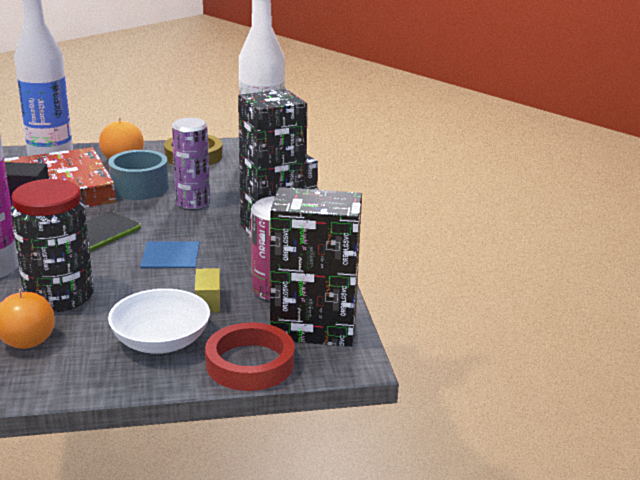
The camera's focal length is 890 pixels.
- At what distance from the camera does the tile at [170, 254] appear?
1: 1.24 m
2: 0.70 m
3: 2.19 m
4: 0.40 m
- 1
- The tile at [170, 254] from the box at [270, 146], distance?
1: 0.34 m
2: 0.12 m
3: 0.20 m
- 3
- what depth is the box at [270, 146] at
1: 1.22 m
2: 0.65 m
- 1
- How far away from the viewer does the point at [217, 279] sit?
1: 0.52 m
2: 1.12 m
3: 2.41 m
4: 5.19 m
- 2
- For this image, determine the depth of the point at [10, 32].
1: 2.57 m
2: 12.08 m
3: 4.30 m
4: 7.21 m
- 3
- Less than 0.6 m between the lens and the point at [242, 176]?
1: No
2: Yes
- 1
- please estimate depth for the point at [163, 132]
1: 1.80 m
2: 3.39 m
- 2
